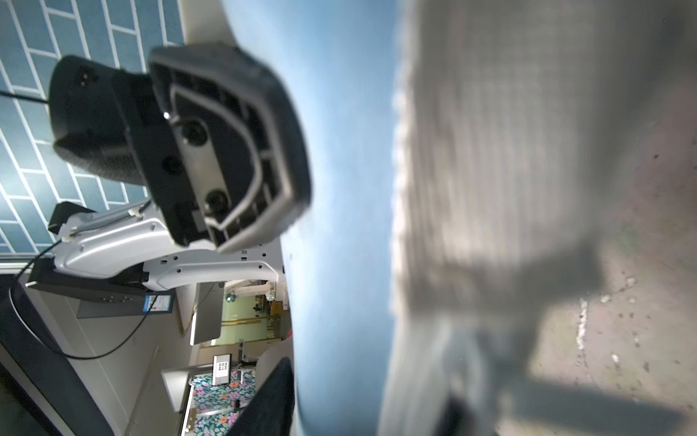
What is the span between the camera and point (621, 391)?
139 mm

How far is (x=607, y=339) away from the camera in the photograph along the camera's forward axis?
0.15 meters

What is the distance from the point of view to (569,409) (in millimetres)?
162

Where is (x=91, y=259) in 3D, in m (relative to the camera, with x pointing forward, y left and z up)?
(0.282, 0.301, -0.036)

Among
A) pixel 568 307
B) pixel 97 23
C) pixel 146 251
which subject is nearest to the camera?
pixel 568 307

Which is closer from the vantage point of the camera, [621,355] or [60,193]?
[621,355]

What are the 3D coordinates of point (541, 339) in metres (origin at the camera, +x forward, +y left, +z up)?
(0.178, -0.139, -0.077)

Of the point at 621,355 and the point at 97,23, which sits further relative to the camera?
the point at 97,23

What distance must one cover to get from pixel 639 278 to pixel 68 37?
798mm

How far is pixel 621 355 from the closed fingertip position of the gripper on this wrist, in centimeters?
16.2

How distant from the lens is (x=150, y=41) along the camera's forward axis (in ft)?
1.52

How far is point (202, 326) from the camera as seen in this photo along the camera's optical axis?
0.90 meters

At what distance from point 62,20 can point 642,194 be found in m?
0.78

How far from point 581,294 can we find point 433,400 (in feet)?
0.48

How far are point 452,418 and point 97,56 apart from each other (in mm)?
721

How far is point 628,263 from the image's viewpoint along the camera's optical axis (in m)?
0.14

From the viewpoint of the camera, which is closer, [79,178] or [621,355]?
[621,355]

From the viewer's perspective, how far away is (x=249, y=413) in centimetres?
6.8

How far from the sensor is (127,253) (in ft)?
0.96

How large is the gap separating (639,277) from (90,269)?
497 mm

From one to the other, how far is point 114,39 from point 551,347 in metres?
0.75

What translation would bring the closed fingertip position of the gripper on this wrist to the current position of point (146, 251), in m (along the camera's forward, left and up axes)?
(0.203, 0.252, 0.022)

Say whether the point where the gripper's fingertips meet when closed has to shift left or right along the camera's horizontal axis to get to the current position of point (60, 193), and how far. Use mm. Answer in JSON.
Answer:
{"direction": "left", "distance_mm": 642}

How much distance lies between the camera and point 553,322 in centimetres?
17.2

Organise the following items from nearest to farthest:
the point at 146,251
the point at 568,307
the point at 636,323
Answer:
the point at 636,323 < the point at 568,307 < the point at 146,251

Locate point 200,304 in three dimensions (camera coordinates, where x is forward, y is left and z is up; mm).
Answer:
(889, 549, -265)
